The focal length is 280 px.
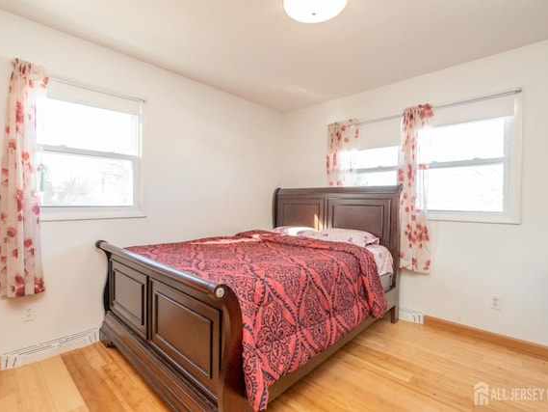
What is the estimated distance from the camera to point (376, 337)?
2562mm

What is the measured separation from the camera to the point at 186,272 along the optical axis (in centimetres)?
148

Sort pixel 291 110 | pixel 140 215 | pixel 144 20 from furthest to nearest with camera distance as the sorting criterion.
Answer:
pixel 291 110 → pixel 140 215 → pixel 144 20

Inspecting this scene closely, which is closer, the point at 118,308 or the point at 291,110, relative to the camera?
the point at 118,308

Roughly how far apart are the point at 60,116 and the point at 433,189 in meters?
3.53

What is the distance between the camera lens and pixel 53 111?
2222mm

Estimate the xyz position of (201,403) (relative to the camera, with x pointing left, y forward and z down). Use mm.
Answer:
(360, 1371, 979)

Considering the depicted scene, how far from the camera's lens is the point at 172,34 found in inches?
87.1

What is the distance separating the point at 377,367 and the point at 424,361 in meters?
0.40

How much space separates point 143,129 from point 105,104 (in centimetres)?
36

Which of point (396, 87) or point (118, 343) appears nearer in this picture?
point (118, 343)

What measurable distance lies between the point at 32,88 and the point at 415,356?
3.57 m

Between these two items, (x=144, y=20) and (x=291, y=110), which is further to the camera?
(x=291, y=110)

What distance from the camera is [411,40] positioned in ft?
7.52

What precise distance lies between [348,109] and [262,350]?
3006mm

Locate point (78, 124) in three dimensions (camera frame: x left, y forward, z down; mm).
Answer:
(1685, 2353, -696)

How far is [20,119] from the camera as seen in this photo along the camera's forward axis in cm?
195

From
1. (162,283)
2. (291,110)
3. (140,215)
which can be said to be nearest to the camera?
(162,283)

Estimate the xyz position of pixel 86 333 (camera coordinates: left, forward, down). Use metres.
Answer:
(1.60, 2.33, 1.08)

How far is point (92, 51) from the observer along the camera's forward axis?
7.76 ft

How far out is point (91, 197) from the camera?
8.00 feet

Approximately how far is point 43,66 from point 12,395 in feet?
7.58

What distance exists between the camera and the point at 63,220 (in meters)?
2.22
